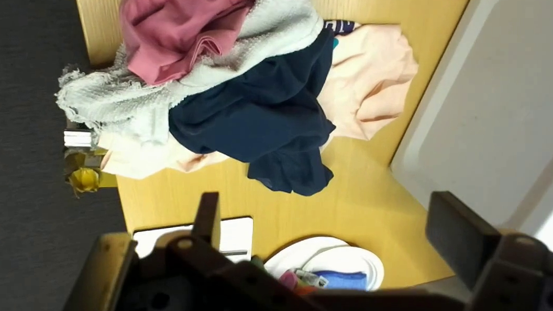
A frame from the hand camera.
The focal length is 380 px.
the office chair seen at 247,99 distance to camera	not in the image
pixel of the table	373,209
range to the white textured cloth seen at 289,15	44.4 centimetres
